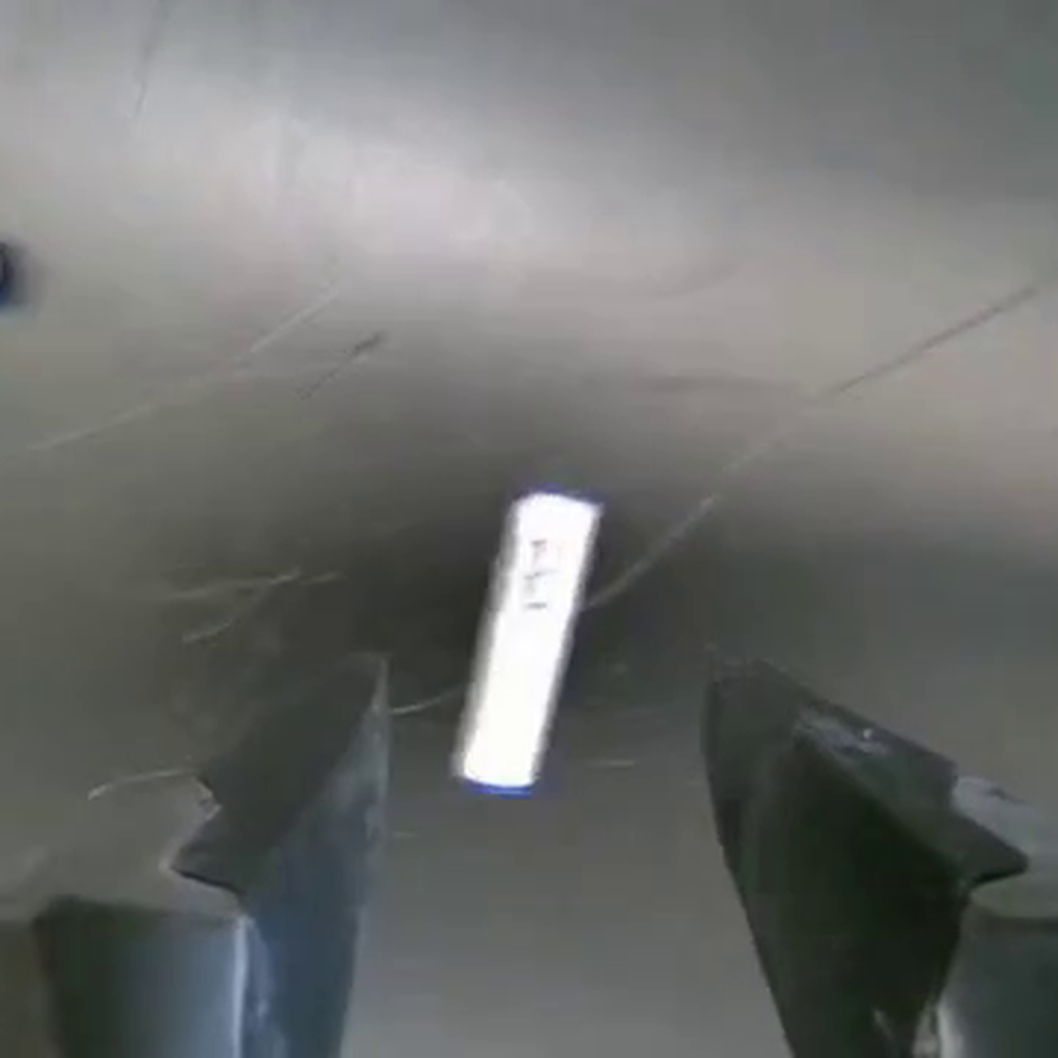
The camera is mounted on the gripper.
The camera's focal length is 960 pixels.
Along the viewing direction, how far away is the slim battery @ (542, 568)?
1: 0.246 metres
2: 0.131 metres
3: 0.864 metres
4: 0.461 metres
2
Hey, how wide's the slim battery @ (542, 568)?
0.013 metres
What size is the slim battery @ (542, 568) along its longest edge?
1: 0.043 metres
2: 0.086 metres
1
